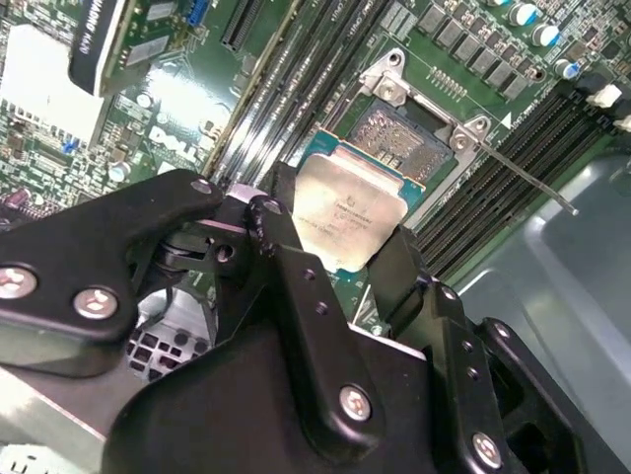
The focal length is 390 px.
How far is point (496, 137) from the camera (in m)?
0.20
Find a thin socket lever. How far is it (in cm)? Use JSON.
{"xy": [541, 185], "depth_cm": 20.9}
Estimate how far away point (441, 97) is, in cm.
19.2
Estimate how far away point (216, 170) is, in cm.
21.4
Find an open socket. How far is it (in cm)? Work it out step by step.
Location: (399, 138)
Edge pixels: (359, 117), (440, 169)
Apparent size = sqrt((440 - 359)^2 + (169 - 117)^2) = 96 px
True size ≈ 5.3 cm
Depth = focal length * true size / apparent size = 390 * 5.3 / 96 = 21.5 cm
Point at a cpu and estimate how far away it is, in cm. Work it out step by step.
Location: (344, 209)
Edge pixels: (295, 181), (390, 235)
Apparent size = sqrt((390 - 295)^2 + (235 - 181)^2) = 109 px
True size ≈ 4.2 cm
Depth = focal length * true size / apparent size = 390 * 4.2 / 109 = 15.0 cm
